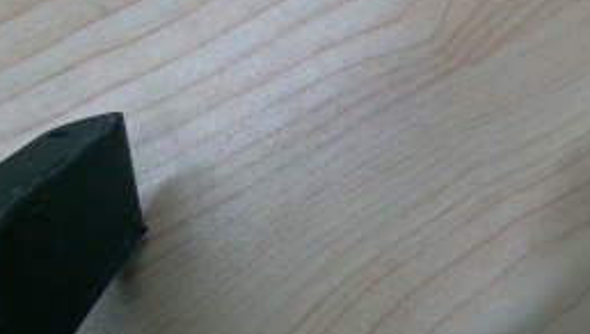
Input: dist the bare table at (348, 46) to pixel (419, 69)? I need it in cm.
Output: Roughly 1.7 centimeters
Input: What distance is there between pixel (483, 225) and pixel (293, 287)? I need it in cm.
Output: Roughly 3.9 centimeters
Input: What's the depth to the bare table at (348, 46)? I need it in cm.
Output: Roughly 11.1 centimeters
Input: Work out how far pixel (444, 243) is from pixel (58, 309). I need it in cm.
Output: Roughly 6.5 centimeters
Input: From this vantage point, how far off is pixel (444, 243)? I need it in cm.
Output: Roughly 9.4 centimeters
Input: From where this photo was taken, how far away is pixel (293, 287)? I need it in cm.
Output: Roughly 9.5 centimeters
